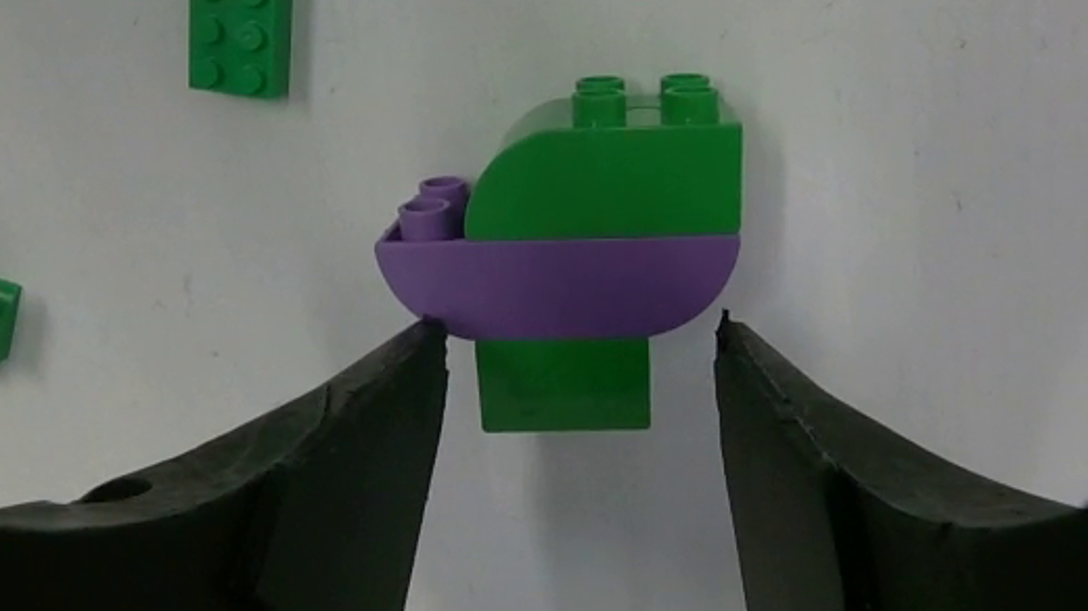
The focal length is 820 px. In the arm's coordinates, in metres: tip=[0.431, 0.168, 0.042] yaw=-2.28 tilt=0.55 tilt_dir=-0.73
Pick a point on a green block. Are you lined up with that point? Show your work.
Green block: pixel (563, 383)
Where the gripper would land: (577, 338)
Error right in the picture ≈ -0.003 m
Error up in the picture ≈ -0.009 m
Picture right, in the arm's axes = (cos(yaw), sin(yaw)) = (cos(-2.28), sin(-2.28)) = (-0.651, -0.759)
Picture up, in the arm's axes = (-sin(yaw), cos(yaw)) = (0.759, -0.651)
Move = error right × picture right + error up × picture up = -0.003 × (-0.651, -0.759) + (-0.009) × (0.759, -0.651) = (-0.005, 0.008) m
Target = tip + move = (0.431, 0.168) + (-0.005, 0.008) = (0.426, 0.176) m
Distance to move = √((-0.005)² + 0.008²) = 0.009 m
Lined up (within 0.02 m)? 0.009 < 0.02, so yes
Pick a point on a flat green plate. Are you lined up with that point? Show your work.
Flat green plate: pixel (241, 7)
Where the gripper would land: (577, 338)
Error right in the picture ≈ -0.062 m
Error up in the picture ≈ 0.056 m
Picture right, in the arm's axes = (cos(yaw), sin(yaw)) = (cos(-2.28), sin(-2.28)) = (-0.651, -0.759)
Picture up, in the arm's axes = (-sin(yaw), cos(yaw)) = (0.759, -0.651)
Move = error right × picture right + error up × picture up = -0.062 × (-0.651, -0.759) + 0.056 × (0.759, -0.651) = (0.083, 0.011) m
Target = tip + move = (0.431, 0.168) + (0.083, 0.011) = (0.514, 0.179) m
Distance to move = √(0.083² + 0.011²) = 0.084 m
Lined up (within 0.02 m)? 0.084 ≥ 0.02, so no
